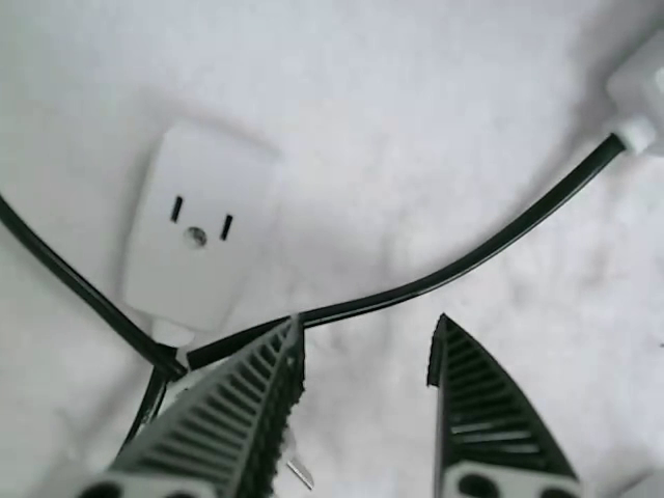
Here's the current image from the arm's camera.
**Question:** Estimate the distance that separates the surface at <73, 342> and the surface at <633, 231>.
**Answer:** ~16 cm

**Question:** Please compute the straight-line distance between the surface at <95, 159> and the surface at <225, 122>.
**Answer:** Approximately 3 cm.

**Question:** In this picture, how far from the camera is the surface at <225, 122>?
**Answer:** 12 cm or so.

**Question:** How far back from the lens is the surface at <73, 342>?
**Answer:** 13 cm.

